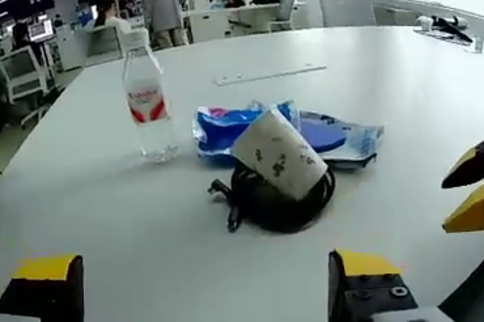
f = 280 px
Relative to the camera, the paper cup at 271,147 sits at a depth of 9.6 inches.
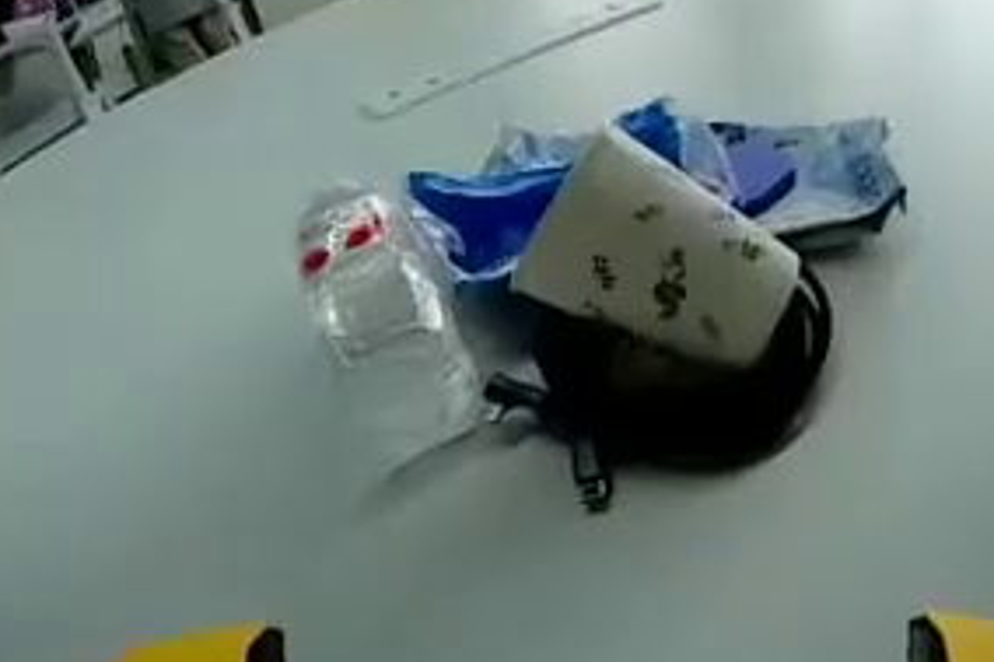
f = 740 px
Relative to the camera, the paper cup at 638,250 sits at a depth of 8.9 inches.
